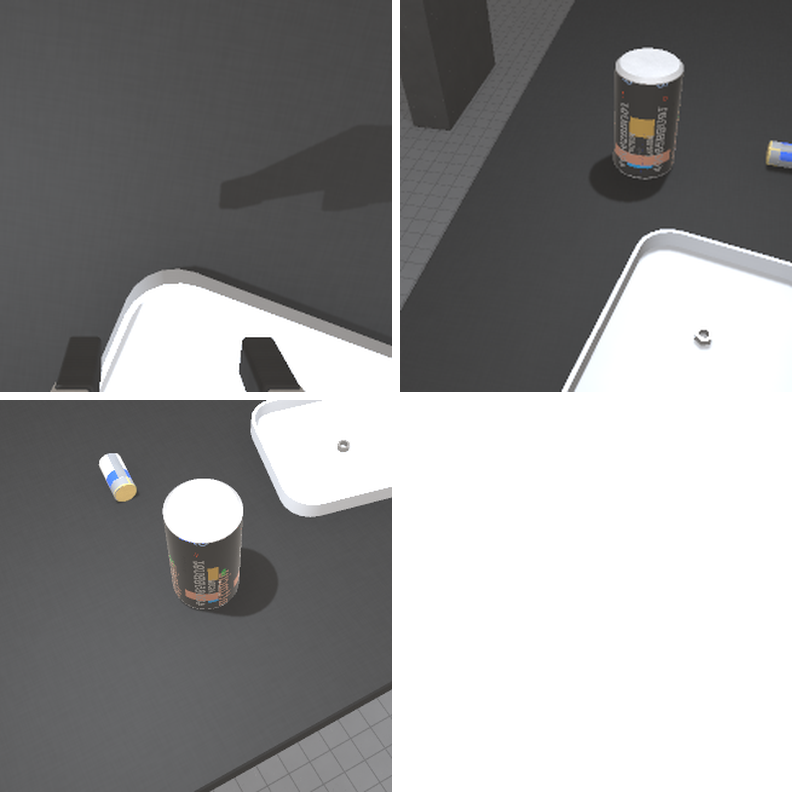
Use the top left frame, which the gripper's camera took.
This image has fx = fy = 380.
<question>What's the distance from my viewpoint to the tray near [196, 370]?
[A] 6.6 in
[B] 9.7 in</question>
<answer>B</answer>
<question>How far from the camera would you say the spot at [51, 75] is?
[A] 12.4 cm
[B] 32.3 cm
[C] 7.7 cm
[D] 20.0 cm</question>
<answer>D</answer>
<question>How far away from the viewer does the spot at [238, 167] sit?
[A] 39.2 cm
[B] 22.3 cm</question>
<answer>B</answer>
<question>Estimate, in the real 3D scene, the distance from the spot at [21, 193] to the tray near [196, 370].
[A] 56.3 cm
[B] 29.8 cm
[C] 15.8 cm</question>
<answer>C</answer>
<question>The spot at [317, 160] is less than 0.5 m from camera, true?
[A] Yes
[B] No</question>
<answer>A</answer>
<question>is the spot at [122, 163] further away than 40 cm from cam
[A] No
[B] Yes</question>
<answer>A</answer>
